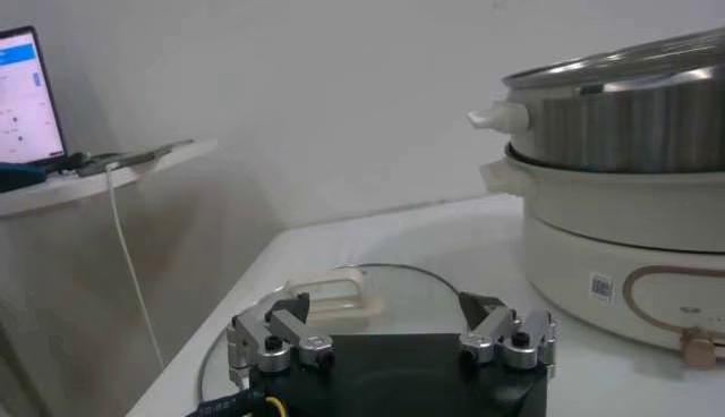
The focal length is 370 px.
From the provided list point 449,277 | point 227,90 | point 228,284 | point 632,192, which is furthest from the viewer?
point 228,284

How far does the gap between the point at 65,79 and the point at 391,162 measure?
661mm

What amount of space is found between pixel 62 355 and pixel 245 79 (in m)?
0.88

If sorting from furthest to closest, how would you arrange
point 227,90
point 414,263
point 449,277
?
point 227,90, point 414,263, point 449,277

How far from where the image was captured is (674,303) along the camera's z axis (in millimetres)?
259

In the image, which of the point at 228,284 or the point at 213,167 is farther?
the point at 228,284

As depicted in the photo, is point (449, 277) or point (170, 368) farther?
point (449, 277)

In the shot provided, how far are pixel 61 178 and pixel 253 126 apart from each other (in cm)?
33.5

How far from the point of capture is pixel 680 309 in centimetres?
25.8

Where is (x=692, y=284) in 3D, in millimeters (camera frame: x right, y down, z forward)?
(222, 49, 250)

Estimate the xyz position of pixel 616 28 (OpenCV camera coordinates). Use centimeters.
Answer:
(41.0, -29.9, 60.1)

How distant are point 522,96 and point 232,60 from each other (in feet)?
1.82

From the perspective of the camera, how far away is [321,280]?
37.5 cm

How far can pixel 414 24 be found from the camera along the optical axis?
631 millimetres

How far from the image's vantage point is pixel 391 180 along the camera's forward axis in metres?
0.73

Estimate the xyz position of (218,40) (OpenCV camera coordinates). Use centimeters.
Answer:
(-26.9, -31.2, 67.2)

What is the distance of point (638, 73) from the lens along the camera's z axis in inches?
9.01

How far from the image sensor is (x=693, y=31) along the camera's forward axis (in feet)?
1.94

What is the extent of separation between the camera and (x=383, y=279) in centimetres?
48.6

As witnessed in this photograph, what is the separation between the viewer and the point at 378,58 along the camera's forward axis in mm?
656

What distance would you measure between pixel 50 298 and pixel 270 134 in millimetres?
719

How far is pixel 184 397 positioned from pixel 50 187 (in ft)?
0.82

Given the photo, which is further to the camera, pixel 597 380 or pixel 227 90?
pixel 227 90
